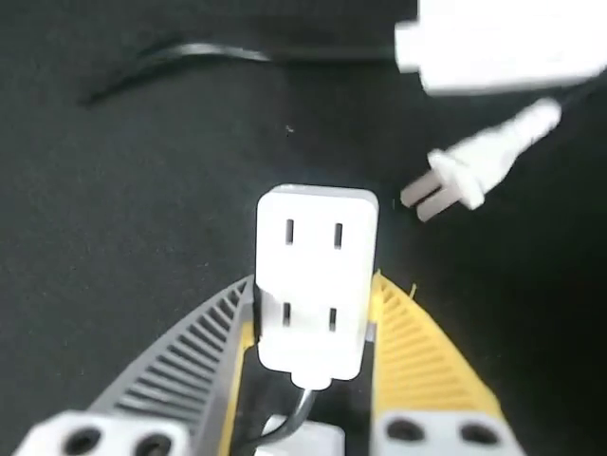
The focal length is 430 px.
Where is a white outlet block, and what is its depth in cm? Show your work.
Position in the image: (317, 232)
Edges: (306, 387), (319, 187)
Size in the image = √((319 − 306)² + (387 − 187)²) = 200 px
Physical size ≈ 6.0 cm
Distance from the camera = focal length × physical size ÷ size in the image = 430 × 6.0 ÷ 200 = 12.9 cm
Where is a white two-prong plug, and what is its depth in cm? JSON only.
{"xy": [475, 165], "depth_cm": 14.0}
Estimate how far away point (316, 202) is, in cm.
11.8
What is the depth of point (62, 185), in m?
0.180
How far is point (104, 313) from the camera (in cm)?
18.9
